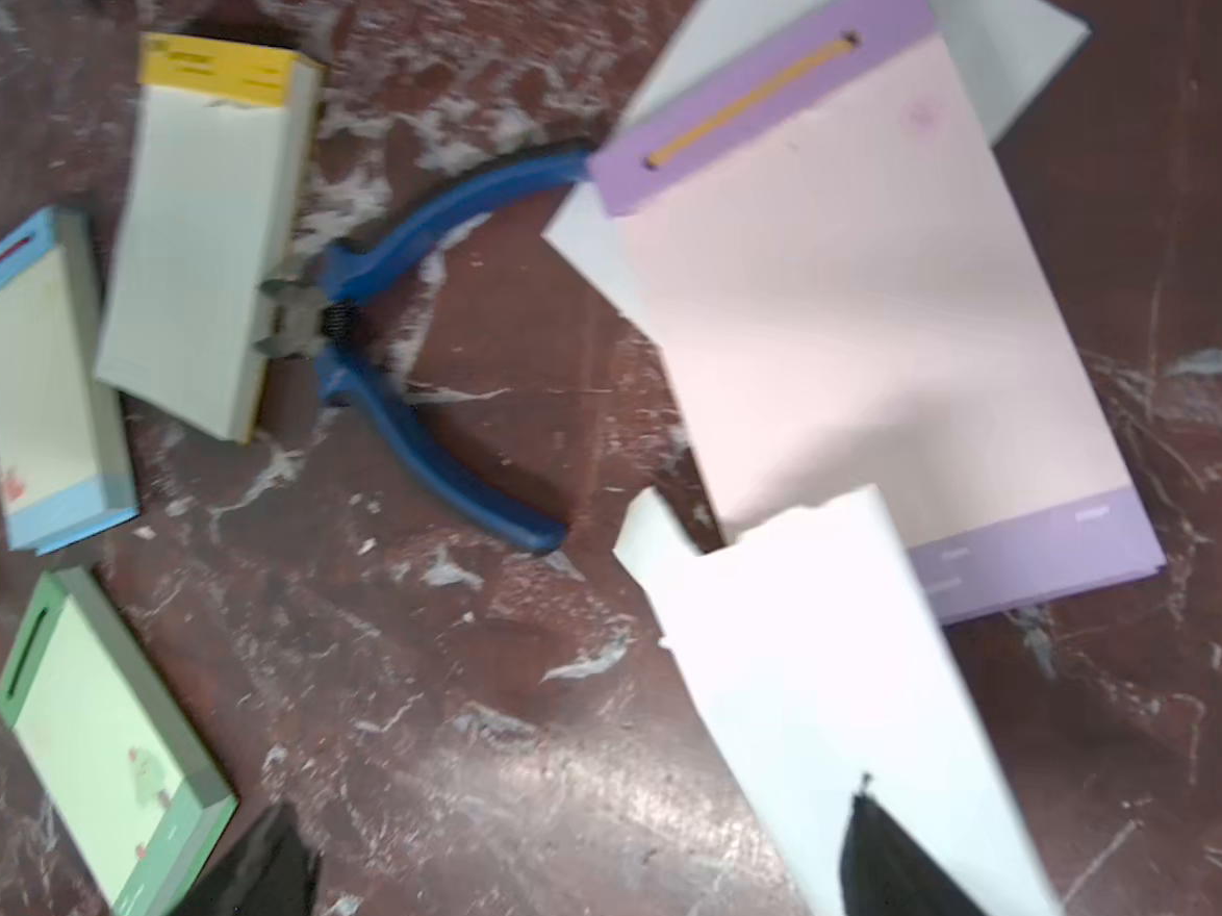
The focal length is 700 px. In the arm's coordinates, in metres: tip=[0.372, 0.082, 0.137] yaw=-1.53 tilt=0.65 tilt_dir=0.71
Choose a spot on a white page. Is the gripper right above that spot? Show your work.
White page: pixel (803, 633)
Going straight down, the gripper lands at: (738, 653)
Offset right in the picture: about 0.017 m
Offset up in the picture: about 0.007 m
Picture right, in the arm's axes = (cos(yaw), sin(yaw)) = (cos(-1.53), sin(-1.53)) = (0.041, -0.999)
Picture up, in the arm's axes = (-sin(yaw), cos(yaw)) = (0.999, 0.041)
Move = offset right * picture right + offset up * picture up = 0.017 * (0.041, -0.999) + 0.007 * (0.999, 0.041) = (0.008, -0.017) m
Goal = tip + move = (0.372, 0.082) + (0.008, -0.017) = (0.380, 0.065) m
Distance to move = sqrt(0.008^2 + (-0.017)^2) = 0.019 m
Lined up (within 0.02 m)? 0.019 < 0.02, so yes
